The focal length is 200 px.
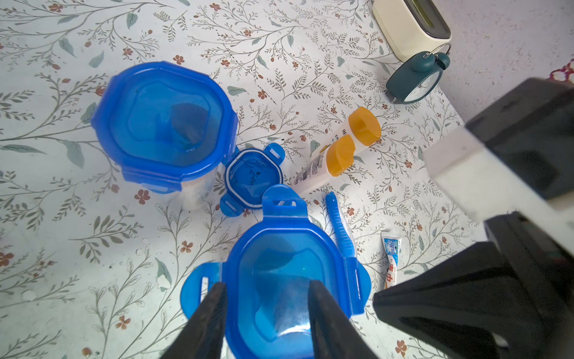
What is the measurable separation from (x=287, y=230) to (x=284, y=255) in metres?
0.015

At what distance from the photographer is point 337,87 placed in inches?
15.81

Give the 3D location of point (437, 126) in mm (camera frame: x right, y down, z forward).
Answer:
(380, -111, 462)

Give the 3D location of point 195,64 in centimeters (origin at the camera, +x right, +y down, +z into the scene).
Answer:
(-12.4, -17.0, 32.2)

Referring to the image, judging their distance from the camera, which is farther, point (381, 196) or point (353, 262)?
point (381, 196)

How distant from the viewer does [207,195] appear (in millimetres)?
246

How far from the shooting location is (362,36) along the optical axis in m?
0.486

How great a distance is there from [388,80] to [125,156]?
0.489 m

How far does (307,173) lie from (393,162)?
0.227 m

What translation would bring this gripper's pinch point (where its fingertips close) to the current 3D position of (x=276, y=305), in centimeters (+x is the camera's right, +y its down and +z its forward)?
(0.2, 1.6, 1.7)

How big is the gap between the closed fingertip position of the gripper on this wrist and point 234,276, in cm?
2.9

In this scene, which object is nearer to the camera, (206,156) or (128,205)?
(206,156)

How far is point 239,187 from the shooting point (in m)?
0.276

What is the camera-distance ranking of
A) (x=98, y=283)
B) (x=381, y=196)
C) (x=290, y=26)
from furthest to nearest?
(x=290, y=26)
(x=381, y=196)
(x=98, y=283)

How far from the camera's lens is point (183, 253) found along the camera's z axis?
0.779 ft

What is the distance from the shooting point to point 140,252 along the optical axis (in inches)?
8.89

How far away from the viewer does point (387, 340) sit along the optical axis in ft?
0.895

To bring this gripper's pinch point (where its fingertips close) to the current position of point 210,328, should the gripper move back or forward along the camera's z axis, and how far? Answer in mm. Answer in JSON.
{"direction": "back", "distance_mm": 26}

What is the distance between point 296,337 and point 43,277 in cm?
25.5

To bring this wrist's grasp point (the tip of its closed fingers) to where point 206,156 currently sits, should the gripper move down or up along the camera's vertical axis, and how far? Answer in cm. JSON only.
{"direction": "up", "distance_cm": 6.4}

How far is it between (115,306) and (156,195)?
113 mm

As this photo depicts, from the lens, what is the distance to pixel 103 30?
296mm

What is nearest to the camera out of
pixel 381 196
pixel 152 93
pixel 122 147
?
pixel 122 147

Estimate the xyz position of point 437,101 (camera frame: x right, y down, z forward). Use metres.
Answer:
(0.404, -0.175, 0.492)

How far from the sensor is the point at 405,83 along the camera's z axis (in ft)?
1.332

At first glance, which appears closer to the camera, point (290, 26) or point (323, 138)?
point (323, 138)

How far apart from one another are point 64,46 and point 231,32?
0.242m
